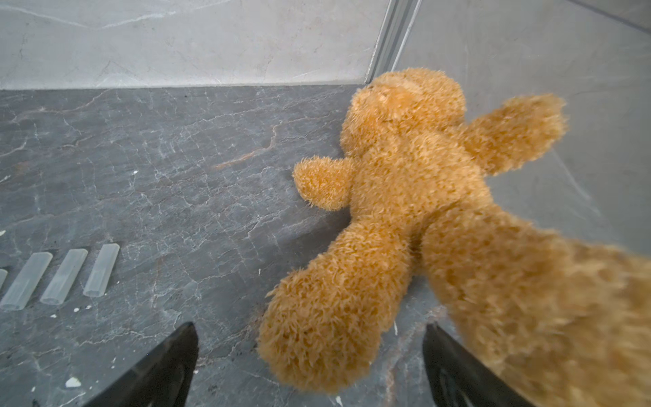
Q: I'd like the distance from the camera to the surface at (x=385, y=268). Answer in a sentence.
A: The image puts the surface at (x=385, y=268) at a depth of 0.156 meters.
Q: Which is farther away in this picture, the surface at (x=240, y=183) or the surface at (x=438, y=15)? Answer in a sentence.
A: Of the pair the surface at (x=240, y=183) and the surface at (x=438, y=15), the one farther out is the surface at (x=438, y=15).
Q: The surface at (x=381, y=273) is it farther from camera than the surface at (x=269, y=250)? (Y/N)
A: N
Q: Please report the distance between the lens and the surface at (x=521, y=263). Tell me briefly.
A: The surface at (x=521, y=263) is at a depth of 0.095 meters.
Q: Tell me the distance from the camera to the surface at (x=427, y=308). Answer in a sentence.
A: The camera is separated from the surface at (x=427, y=308) by 0.212 meters.
Q: How far are the surface at (x=381, y=273) and the surface at (x=521, y=263) from each other? Answer in a sentence.
A: In the real scene, the surface at (x=381, y=273) and the surface at (x=521, y=263) are separated by 0.073 meters, point to point.
Q: Could you work out the distance between the surface at (x=385, y=268) and the surface at (x=240, y=183)? Answer in a sentence.
A: In the real scene, the surface at (x=385, y=268) and the surface at (x=240, y=183) are separated by 0.180 meters, point to point.
Q: What's the straight distance from the surface at (x=269, y=250) over to the surface at (x=438, y=15)? Answer in a sentence.
A: The surface at (x=269, y=250) and the surface at (x=438, y=15) sit about 0.421 meters from each other.
